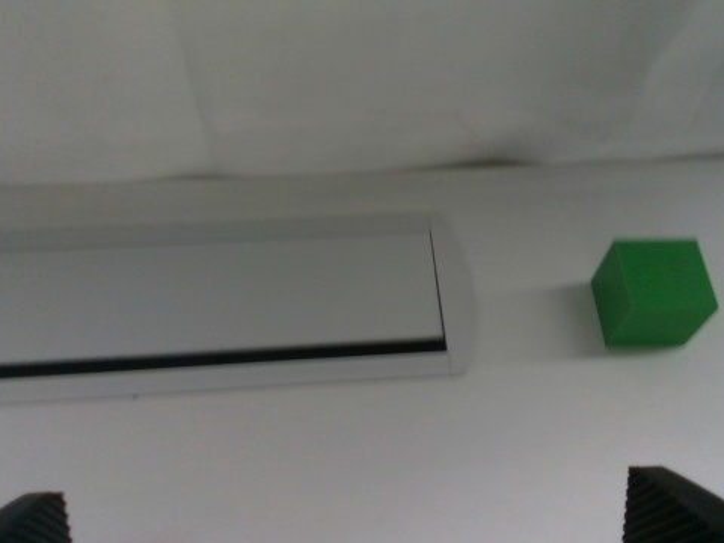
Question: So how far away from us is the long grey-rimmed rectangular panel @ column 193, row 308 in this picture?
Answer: 44.5 centimetres

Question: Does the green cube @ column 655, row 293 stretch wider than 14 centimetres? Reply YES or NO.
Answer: NO

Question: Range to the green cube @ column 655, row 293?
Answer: 39.6 centimetres

